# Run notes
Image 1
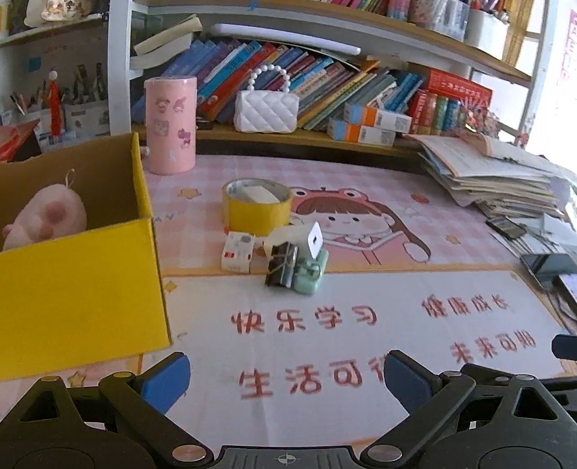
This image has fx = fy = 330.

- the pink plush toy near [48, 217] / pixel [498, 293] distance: 53.7 cm
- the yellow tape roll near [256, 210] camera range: 39.0 cm
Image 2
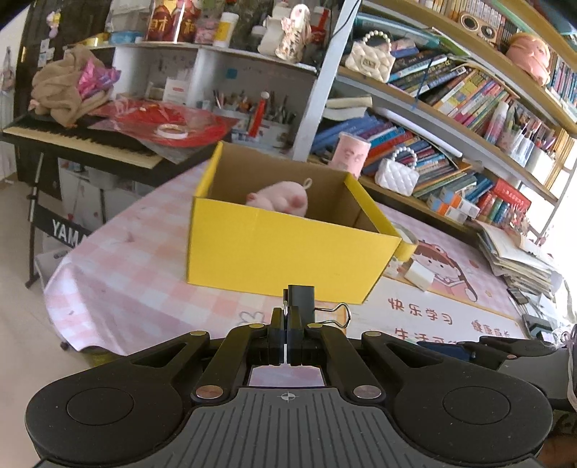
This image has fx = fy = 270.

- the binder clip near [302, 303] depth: 13.4 cm
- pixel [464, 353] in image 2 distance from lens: 17.8 cm
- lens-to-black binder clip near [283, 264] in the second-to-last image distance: 31.3 cm
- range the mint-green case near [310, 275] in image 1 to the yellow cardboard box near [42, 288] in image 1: 23.8 cm
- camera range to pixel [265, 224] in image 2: 26.9 cm
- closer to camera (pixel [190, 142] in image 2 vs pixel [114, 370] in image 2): pixel [114, 370] in image 2
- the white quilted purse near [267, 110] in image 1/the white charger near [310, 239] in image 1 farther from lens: the white quilted purse
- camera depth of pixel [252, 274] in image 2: 30.9 cm
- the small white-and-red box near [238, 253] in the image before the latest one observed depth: 34.4 cm
